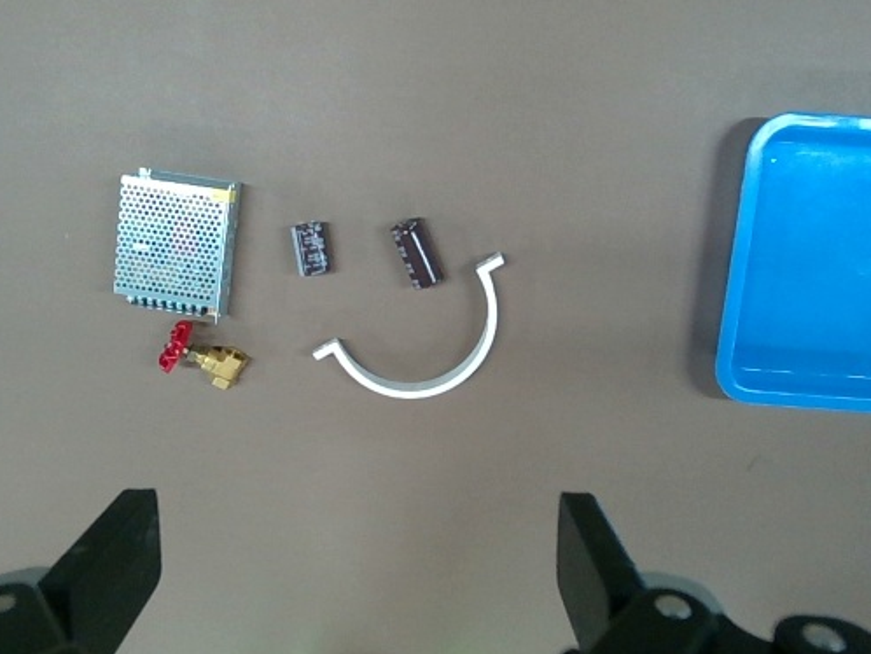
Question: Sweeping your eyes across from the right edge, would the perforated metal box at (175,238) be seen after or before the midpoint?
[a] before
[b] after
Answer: b

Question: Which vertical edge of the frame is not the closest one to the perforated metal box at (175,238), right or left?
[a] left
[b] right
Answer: b

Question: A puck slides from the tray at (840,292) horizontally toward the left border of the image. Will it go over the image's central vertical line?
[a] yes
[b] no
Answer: a

